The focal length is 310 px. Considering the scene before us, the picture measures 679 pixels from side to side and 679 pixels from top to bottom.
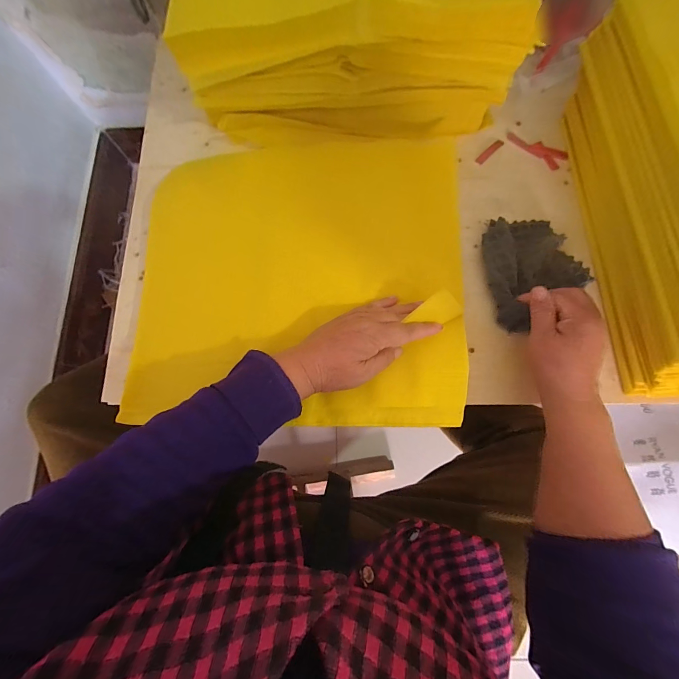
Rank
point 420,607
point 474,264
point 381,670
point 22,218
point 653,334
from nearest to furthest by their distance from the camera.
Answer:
point 381,670 → point 420,607 → point 653,334 → point 474,264 → point 22,218

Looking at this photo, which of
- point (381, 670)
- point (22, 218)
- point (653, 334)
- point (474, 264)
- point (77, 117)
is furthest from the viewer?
point (77, 117)

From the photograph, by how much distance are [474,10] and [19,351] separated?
34.96 inches

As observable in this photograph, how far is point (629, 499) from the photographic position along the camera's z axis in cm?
24.0

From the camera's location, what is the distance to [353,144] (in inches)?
15.94

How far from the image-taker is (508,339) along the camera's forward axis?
0.351 m

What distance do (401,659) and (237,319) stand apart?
0.299 meters

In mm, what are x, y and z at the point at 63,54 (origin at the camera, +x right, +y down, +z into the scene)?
(-595, -615, 673)

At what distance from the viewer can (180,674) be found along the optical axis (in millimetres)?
146

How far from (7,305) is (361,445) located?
2.550 feet

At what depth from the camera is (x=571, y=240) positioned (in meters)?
0.381

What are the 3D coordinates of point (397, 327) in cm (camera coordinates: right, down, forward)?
(5.5, -1.1, 29.8)

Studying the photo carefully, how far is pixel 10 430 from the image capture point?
0.629 meters

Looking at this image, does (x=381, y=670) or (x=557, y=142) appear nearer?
(x=381, y=670)

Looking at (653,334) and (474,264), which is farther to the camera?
(474,264)

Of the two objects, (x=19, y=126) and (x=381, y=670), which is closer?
(x=381, y=670)

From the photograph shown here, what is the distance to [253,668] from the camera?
0.138 metres

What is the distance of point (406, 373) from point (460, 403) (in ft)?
0.203

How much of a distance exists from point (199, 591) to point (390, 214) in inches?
15.01

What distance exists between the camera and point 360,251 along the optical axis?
366 millimetres

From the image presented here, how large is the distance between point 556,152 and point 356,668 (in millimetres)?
553

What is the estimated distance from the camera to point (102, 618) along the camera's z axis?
0.172 metres

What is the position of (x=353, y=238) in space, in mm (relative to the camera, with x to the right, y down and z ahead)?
(17, -120, 371)
